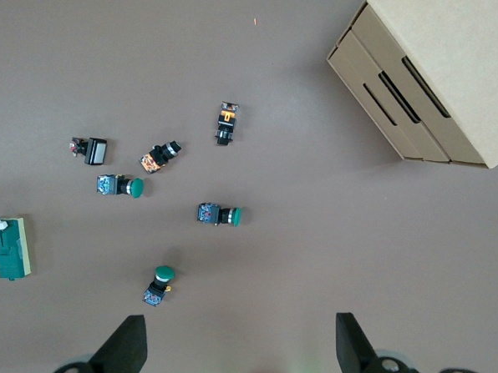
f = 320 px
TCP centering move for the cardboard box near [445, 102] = right by 221 mm and up by 148 mm
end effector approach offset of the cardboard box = 217 mm
